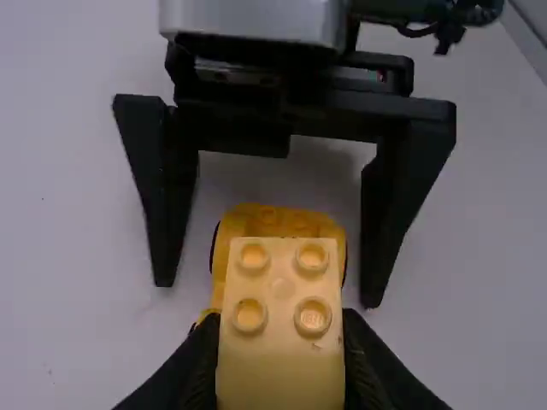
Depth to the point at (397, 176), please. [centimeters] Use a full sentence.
The distance from the camera to the point at (397, 176) comes out to 13.2 centimeters.
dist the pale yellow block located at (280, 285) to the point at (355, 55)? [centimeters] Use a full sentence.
The distance of the pale yellow block located at (280, 285) from the point at (355, 55) is about 9.8 centimeters.
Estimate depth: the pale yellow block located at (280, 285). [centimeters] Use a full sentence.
The pale yellow block located at (280, 285) appears at a camera distance of 8.9 centimeters.
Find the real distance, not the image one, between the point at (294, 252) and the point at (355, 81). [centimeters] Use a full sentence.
A string stretched from the point at (294, 252) to the point at (355, 81) would measure 7.6 centimeters.
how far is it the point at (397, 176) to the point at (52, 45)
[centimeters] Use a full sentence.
The straight-line distance between the point at (397, 176) and the point at (52, 45) is 27.7 centimeters.
